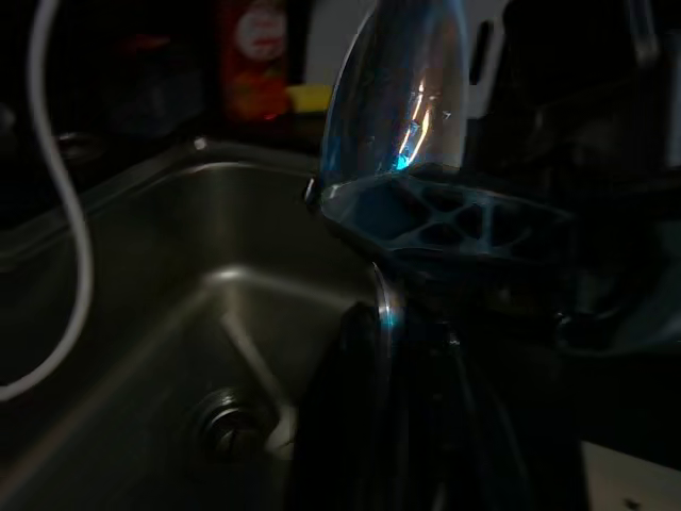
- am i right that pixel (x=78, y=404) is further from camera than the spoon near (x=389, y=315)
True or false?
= True.
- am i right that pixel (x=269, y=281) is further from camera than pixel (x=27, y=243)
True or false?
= True.
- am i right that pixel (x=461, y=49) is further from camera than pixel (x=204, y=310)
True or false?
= False.
